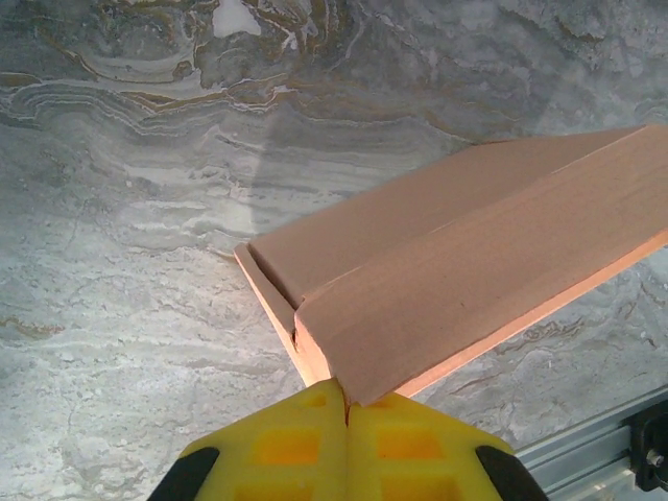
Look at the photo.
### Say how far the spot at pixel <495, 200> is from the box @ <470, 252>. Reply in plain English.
The distance separating the spot at pixel <495, 200> and the box @ <470, 252> is roughly 3 centimeters.

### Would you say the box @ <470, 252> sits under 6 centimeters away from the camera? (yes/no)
No.

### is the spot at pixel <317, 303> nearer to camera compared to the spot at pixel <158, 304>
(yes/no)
Yes.

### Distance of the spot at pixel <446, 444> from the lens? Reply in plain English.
Looking through the camera, the spot at pixel <446, 444> is about 6 centimeters away.

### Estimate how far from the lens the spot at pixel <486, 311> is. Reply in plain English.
From the viewpoint of this photo, the spot at pixel <486, 311> is 9 centimeters away.

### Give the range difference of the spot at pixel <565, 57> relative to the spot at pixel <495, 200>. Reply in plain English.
The spot at pixel <565, 57> sits deeper in the scene than the spot at pixel <495, 200>, by 12 centimeters.

